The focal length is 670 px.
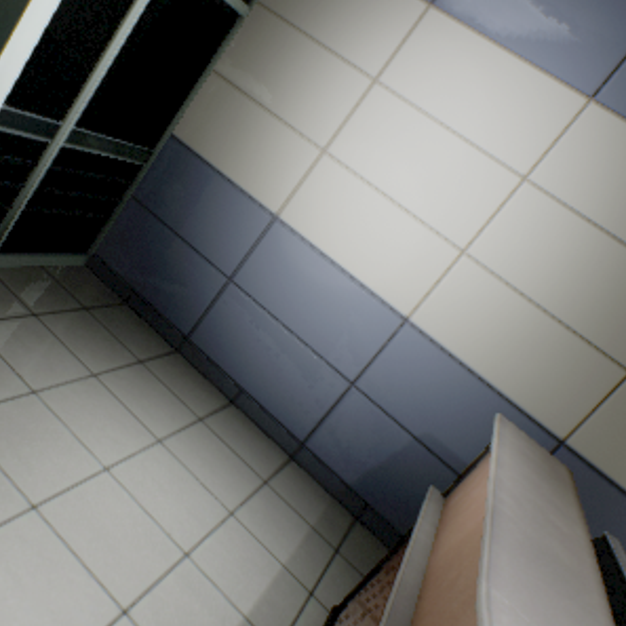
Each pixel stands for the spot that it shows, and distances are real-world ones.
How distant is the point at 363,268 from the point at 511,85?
127cm

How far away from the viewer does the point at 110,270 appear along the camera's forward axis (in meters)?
4.53

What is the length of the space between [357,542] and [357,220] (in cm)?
183

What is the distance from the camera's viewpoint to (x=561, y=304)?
152 inches

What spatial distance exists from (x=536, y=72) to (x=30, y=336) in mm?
3030

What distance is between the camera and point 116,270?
4530 mm

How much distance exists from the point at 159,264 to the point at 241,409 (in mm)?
1104

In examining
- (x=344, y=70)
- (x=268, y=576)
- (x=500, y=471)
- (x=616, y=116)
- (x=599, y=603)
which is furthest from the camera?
(x=344, y=70)

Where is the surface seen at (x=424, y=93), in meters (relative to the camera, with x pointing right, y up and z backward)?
(0.60, 1.26, -3.92)

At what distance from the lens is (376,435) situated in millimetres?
4163

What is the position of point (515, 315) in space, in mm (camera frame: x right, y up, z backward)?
(1048, 10, -3912)

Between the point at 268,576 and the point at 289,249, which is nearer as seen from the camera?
the point at 268,576

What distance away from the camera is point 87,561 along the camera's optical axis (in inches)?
95.9

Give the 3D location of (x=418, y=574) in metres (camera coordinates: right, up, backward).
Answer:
(0.31, -0.82, -2.31)

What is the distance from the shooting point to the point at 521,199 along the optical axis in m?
3.85

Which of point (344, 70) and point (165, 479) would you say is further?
point (344, 70)

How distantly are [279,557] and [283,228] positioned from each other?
190cm

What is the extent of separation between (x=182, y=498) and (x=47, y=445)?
27.7 inches

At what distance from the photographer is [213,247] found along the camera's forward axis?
433cm

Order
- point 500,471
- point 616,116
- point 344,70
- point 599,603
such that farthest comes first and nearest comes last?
point 344,70, point 616,116, point 500,471, point 599,603

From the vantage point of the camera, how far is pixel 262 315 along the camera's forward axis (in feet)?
14.1

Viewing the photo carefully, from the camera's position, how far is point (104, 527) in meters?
2.64

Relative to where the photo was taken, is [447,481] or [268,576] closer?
[268,576]
